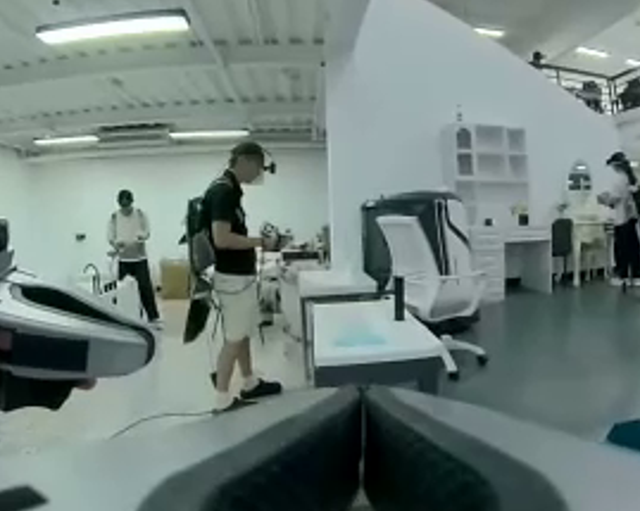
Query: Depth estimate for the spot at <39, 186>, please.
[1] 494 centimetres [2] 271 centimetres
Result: [1]
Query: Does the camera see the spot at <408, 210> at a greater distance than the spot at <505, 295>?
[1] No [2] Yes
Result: [1]
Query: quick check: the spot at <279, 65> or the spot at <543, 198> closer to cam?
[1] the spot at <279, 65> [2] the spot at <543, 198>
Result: [1]
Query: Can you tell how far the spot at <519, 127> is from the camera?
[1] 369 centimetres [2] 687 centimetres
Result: [1]
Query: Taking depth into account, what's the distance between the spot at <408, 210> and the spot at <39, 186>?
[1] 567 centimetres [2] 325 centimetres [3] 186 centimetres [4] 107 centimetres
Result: [1]
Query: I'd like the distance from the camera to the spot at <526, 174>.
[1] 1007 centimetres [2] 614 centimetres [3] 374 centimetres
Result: [3]
